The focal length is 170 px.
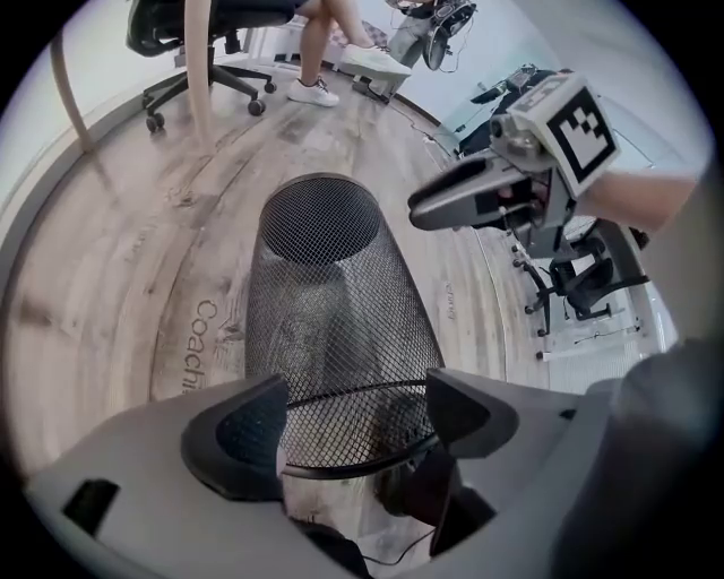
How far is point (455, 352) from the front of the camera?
43.2 centimetres

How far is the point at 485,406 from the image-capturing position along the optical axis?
0.04 m

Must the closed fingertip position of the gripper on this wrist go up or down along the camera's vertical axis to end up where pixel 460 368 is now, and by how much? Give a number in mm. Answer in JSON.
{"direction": "down", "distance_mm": 170}

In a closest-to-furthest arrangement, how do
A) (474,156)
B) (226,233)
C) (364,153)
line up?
(474,156)
(226,233)
(364,153)

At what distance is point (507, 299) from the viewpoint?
74.3 cm

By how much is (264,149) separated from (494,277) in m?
1.09

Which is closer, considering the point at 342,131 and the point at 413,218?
the point at 413,218

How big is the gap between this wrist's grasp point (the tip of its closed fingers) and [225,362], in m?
0.24

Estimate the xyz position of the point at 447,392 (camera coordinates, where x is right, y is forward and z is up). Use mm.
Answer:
(41, 66, -47)

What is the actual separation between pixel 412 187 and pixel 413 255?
1.229 ft

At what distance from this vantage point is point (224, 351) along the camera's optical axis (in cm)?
22.0

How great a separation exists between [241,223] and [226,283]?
0.427 ft

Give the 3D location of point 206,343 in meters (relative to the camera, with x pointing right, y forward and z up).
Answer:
(-0.238, 0.210, -0.083)

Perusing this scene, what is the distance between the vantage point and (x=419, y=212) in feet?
0.47

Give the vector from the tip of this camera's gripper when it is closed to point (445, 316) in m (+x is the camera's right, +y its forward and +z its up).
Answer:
(0.243, 0.348, -0.020)

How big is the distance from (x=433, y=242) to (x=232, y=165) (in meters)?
0.65

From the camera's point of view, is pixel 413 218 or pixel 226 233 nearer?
pixel 413 218

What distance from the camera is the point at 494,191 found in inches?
3.87

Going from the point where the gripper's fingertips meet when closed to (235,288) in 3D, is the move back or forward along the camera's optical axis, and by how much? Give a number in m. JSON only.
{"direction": "forward", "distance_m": 0.146}

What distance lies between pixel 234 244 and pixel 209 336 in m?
0.17

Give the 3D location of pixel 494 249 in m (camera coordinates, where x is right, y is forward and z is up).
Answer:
(0.855, 0.886, 0.259)

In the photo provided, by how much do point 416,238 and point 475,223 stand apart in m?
0.42

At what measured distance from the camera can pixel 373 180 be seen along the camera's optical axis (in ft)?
1.74

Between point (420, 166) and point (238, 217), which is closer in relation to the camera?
point (238, 217)

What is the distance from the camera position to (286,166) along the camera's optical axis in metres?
0.39

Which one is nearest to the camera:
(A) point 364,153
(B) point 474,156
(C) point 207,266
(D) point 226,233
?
(B) point 474,156

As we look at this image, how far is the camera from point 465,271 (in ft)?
1.95
